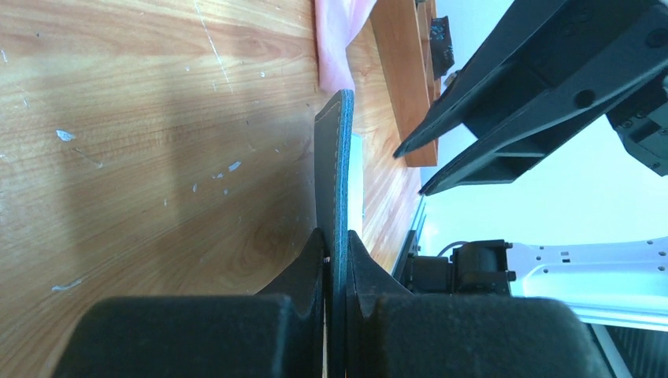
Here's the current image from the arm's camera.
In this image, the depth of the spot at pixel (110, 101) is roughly 0.100 m.
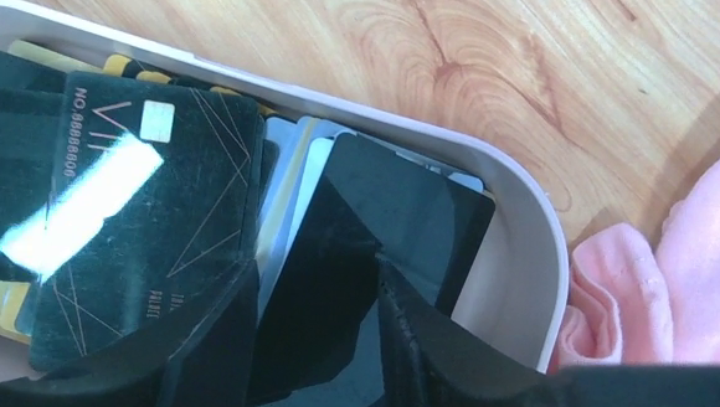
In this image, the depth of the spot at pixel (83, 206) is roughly 0.146 m.
